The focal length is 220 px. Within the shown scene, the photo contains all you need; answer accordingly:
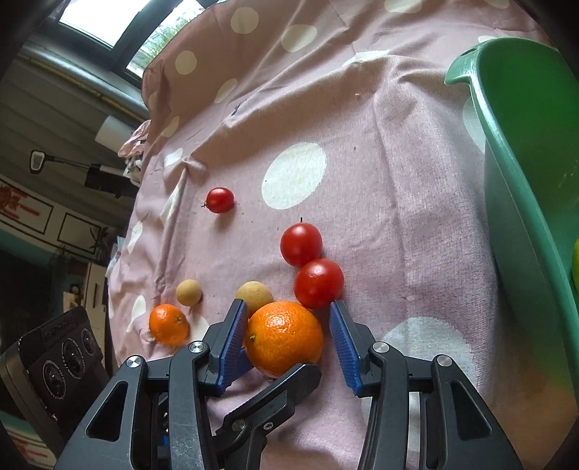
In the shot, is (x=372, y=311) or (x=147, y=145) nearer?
(x=372, y=311)

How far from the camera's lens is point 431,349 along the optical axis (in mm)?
78

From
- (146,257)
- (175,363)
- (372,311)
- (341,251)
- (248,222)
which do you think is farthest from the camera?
(146,257)

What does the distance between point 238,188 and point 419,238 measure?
0.189 metres

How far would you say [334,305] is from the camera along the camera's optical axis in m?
0.109

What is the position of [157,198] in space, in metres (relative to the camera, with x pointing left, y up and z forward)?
(0.250, 0.095, 0.366)

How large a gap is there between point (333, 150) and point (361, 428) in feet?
0.637

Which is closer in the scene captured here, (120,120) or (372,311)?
(372,311)

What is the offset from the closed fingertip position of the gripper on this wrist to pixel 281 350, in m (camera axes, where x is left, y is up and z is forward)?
(0.005, -0.013, -0.030)

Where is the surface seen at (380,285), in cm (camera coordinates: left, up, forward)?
(-5.1, -2.1, 11.5)

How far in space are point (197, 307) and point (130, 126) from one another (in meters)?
1.174

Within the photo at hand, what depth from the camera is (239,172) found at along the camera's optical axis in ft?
0.787

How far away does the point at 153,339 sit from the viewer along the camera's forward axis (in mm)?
197

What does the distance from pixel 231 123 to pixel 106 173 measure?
1273mm

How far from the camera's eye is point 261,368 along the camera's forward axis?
0.105 m

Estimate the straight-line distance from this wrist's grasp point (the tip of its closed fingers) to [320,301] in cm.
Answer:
2.0

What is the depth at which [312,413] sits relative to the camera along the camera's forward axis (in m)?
0.103

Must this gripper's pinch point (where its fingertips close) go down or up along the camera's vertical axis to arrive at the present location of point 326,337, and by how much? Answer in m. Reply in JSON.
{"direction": "down", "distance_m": 0.018}

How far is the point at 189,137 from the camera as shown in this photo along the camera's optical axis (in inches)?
15.18

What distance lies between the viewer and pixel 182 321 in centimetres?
19.7

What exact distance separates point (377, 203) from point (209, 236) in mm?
176

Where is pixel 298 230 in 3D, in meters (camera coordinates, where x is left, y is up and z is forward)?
(-0.006, 0.011, 0.138)

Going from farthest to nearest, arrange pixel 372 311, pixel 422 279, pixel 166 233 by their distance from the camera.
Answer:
1. pixel 166 233
2. pixel 372 311
3. pixel 422 279

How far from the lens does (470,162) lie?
0.086 m

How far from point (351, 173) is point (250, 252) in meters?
0.104

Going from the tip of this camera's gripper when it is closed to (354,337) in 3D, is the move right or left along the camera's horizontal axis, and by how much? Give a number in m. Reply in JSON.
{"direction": "right", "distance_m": 0.025}

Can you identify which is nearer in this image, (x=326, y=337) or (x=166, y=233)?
(x=326, y=337)
